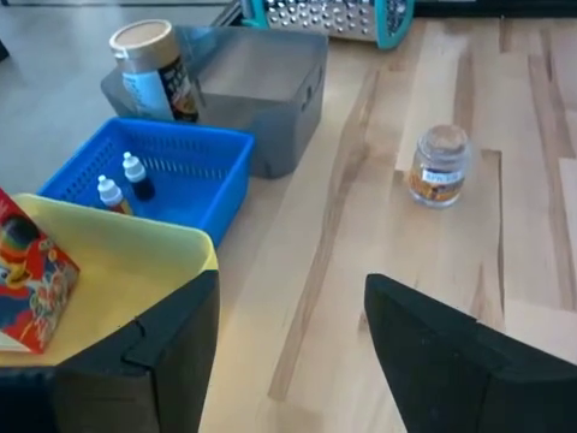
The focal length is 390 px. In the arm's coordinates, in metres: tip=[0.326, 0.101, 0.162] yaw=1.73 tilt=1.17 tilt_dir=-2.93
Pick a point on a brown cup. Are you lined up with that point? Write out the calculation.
Brown cup: at (150, 70)
Going straight down, the gripper lands: below the picture
Error right in the picture ~ -0.112 m
Error up in the picture ~ 0.276 m
Picture right, in the arm's axes = (cos(yaw), sin(yaw)) = (cos(1.73), sin(1.73)) = (-0.159, 0.987)
Picture up, in the arm's axes = (-sin(yaw), cos(yaw)) = (-0.987, -0.159)
Move = error right * picture right + error up * picture up = -0.112 * (-0.159, 0.987) + 0.276 * (-0.987, -0.159) = (-0.255, -0.154) m
Target = tip + move = (0.326, 0.101) + (-0.255, -0.154) = (0.071, -0.053) m
Length of the move = sqrt((-0.255)**2 + (-0.154)**2) = 0.298 m
Lined up (within 0.02 m)? 0.298 >= 0.02, so no
